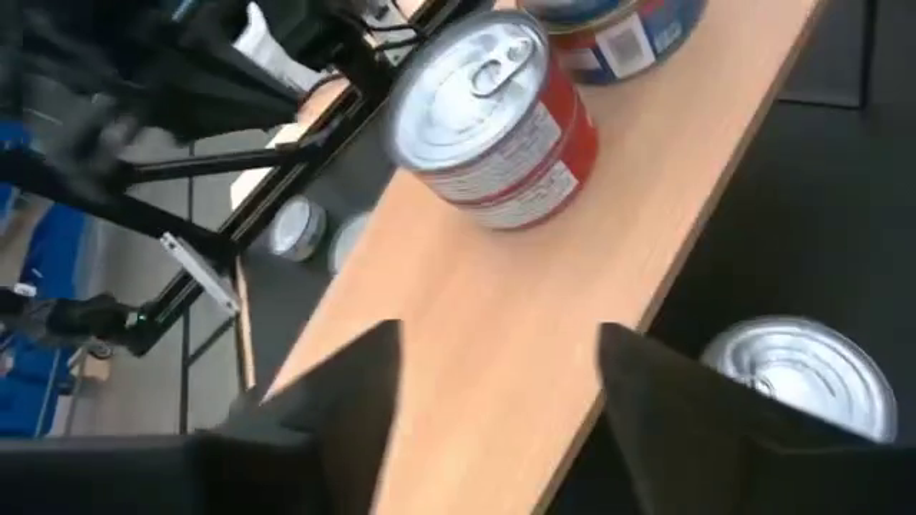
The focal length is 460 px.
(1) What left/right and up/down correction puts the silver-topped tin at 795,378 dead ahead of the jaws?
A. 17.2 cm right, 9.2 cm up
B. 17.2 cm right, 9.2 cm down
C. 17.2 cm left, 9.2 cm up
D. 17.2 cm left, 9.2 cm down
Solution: B
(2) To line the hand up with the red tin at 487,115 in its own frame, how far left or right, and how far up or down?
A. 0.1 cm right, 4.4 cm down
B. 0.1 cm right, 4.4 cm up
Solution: B
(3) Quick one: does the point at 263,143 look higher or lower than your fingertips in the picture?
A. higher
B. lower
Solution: A
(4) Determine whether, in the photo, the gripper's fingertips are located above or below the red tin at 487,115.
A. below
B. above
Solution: A
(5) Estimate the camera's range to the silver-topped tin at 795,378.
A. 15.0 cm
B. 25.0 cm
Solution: B
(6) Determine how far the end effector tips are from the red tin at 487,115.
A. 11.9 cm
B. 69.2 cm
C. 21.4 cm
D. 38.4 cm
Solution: A
